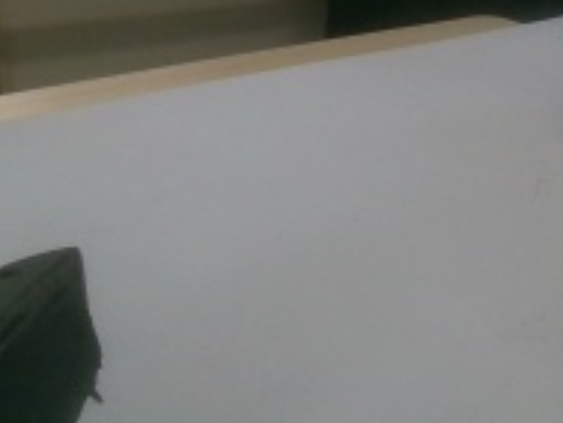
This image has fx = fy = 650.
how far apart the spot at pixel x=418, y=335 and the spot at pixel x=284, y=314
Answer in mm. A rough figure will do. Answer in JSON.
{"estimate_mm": 50}
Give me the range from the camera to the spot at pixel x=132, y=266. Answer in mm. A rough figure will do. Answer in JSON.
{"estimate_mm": 268}
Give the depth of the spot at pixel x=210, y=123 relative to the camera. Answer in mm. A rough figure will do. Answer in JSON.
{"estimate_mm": 394}
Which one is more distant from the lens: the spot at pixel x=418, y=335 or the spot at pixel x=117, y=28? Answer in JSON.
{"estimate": "spot at pixel x=117, y=28"}
